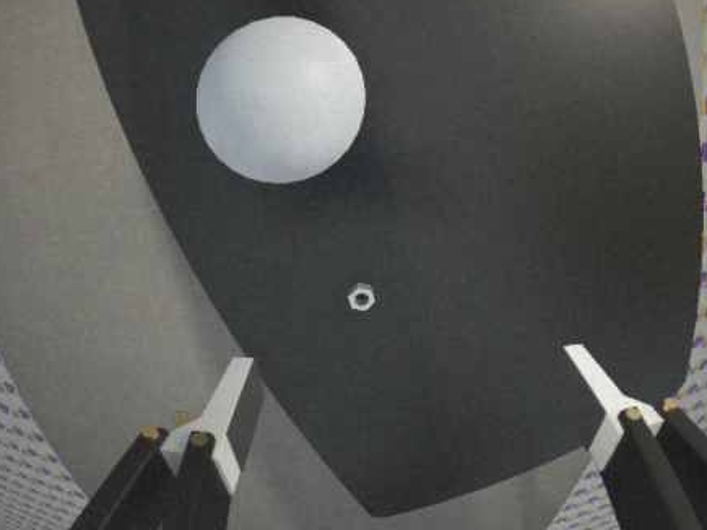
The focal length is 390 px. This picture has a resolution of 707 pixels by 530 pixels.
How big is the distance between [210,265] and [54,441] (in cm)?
29.2

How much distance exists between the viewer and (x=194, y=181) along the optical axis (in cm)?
18.8

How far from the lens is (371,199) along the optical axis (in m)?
0.196

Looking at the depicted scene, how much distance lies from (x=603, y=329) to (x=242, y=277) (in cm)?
24.4

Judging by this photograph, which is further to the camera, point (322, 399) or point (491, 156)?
point (322, 399)

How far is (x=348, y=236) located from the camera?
0.668 ft

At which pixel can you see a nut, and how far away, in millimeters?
(363, 303), 216 millimeters

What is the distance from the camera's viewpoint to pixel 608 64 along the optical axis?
6.48 inches

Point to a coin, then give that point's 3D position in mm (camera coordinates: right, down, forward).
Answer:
[182, 418], at (-127, 115, 258)

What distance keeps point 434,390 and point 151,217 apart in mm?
206

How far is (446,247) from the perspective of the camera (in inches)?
8.18

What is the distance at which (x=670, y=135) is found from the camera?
0.181 m

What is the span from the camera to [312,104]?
11.7cm

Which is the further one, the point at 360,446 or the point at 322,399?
the point at 360,446

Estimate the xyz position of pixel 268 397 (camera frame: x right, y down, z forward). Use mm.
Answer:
(-57, 89, 250)

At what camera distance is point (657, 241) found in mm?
211

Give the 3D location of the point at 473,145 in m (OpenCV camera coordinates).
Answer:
(0.061, -0.060, 0.185)

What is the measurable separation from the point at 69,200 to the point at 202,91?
0.138 meters

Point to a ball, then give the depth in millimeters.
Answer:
[280, 99], 113 millimeters
